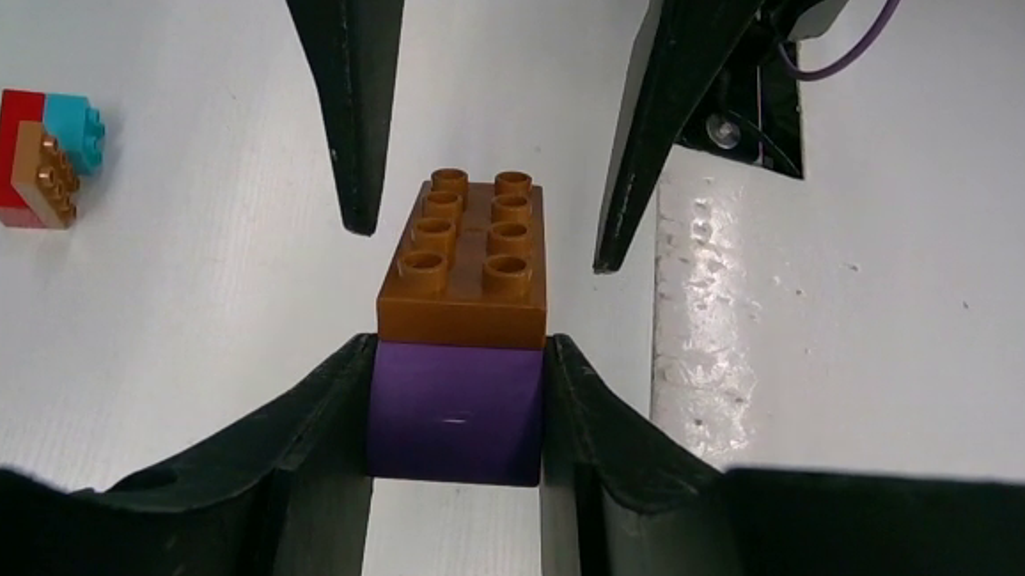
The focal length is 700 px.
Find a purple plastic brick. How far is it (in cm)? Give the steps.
Position in the image: (454, 412)
Edges: (452, 480), (459, 347)
Apparent size = √((459 - 452)² + (480 - 347)²) = 133 px
Physical size ≈ 2.3 cm
Depth = focal length · physical size / apparent size = 700 · 2.3 / 133 = 12.1 cm
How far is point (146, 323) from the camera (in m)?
0.364
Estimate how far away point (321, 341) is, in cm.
39.1
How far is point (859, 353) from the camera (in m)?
0.508
